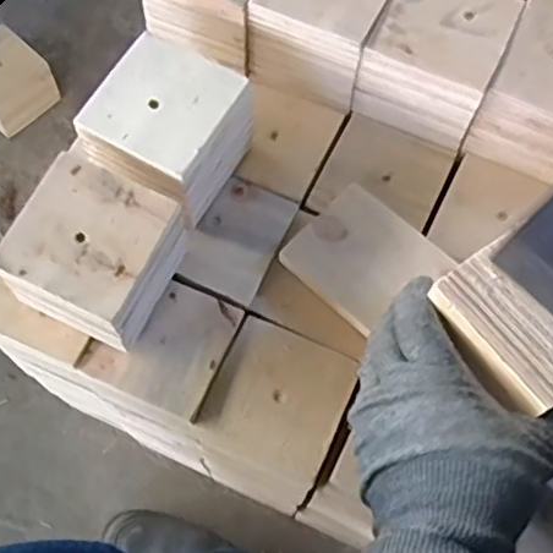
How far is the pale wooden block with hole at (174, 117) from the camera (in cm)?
52.8
